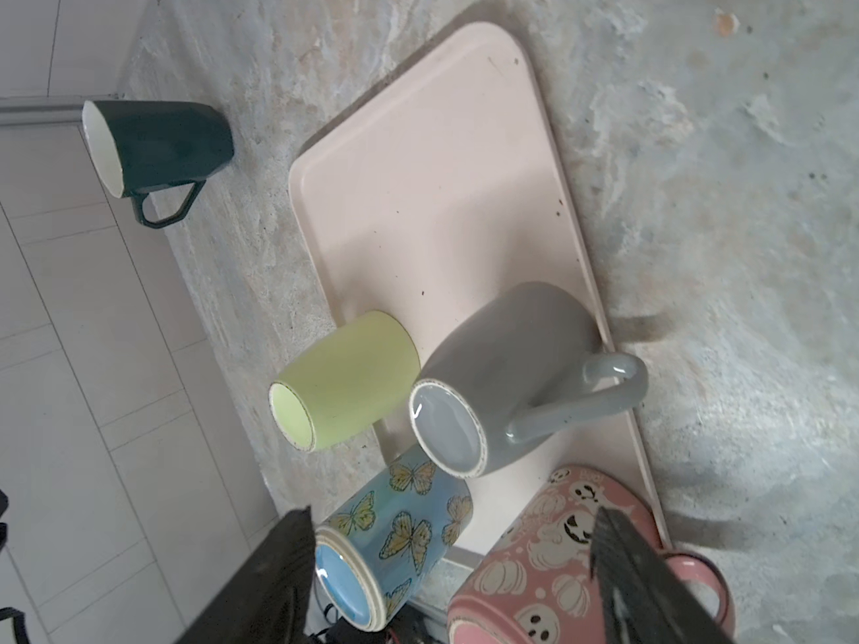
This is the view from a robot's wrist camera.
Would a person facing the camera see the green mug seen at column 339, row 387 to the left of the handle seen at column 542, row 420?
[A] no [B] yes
[A] no
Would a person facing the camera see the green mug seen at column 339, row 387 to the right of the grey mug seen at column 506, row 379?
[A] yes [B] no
[A] yes
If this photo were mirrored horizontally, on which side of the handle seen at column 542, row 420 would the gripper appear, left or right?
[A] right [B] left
[A] right
